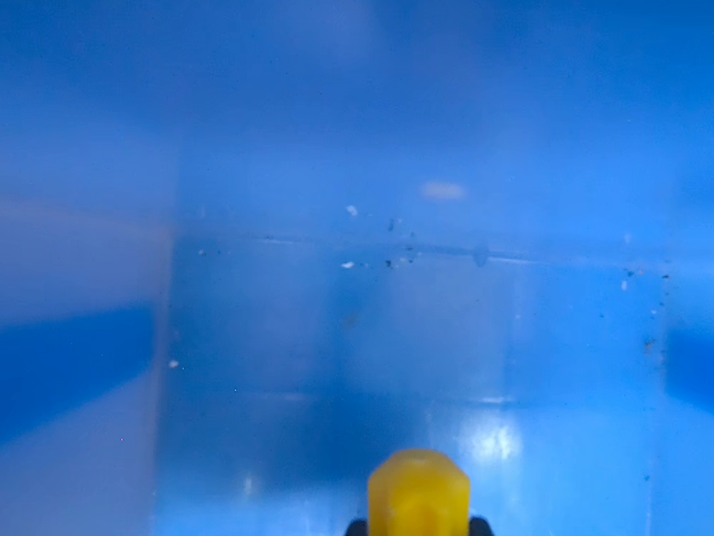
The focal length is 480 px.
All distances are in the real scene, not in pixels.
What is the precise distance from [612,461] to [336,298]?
83mm

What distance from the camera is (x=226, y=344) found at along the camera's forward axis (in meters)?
0.12

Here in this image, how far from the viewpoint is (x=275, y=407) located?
12.1 cm

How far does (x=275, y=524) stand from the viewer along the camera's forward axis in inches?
4.81

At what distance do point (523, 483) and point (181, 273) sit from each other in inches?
3.84

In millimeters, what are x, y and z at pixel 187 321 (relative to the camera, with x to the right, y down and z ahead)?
(-39, 12, 121)

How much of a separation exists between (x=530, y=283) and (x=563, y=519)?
59 millimetres

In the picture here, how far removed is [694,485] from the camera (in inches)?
4.07

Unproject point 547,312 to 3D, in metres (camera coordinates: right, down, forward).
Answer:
(0.049, 0.011, 0.118)

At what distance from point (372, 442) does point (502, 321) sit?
4.3 cm

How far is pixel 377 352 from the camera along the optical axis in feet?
0.39

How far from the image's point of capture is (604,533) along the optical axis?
4.69 inches

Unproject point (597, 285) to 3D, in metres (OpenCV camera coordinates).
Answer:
(0.063, 0.004, 0.117)

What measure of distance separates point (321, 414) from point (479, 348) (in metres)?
0.04

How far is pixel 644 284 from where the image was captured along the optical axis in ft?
0.38

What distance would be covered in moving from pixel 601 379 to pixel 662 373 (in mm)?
16

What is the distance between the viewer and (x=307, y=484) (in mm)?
122

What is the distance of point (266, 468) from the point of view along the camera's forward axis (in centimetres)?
12.2
